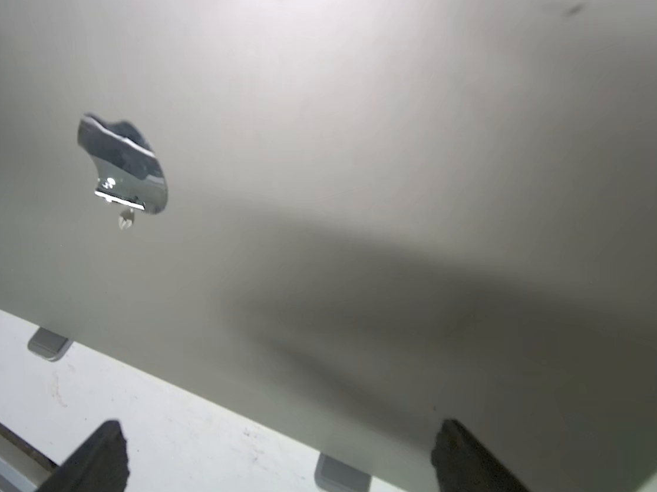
Question: Measure how far pixel (626, 476) and pixel (270, 241) are from each other. Give it in millimeters.
Answer: 112

Question: How far from the camera would you say pixel (304, 169) is in millimeters?
Answer: 95

Question: For the log: distance between pixel (304, 169) and pixel (482, 193) in millimeters?
Answer: 39

Question: Checking: how far is pixel (219, 7) from my camera right now in millimeters?
Answer: 79

Question: Camera distance of pixel (482, 193) in millimeters?
Answer: 86

Question: does pixel (270, 241) sit further than 300 mm away from the lens
Reply YES or NO.
Answer: NO

Question: Give me the direct distance from pixel (395, 317) to pixel (112, 97). Give it in millimeters.
Answer: 95

Question: Pixel (395, 317) — depth in millimeters?
Answer: 113

